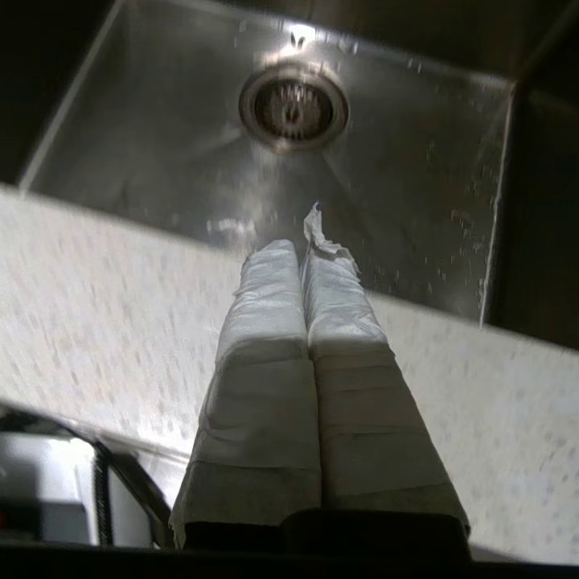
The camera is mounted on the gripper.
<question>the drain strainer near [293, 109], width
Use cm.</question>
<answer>about 11.8 cm</answer>
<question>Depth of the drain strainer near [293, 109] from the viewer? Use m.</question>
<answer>about 0.569 m</answer>
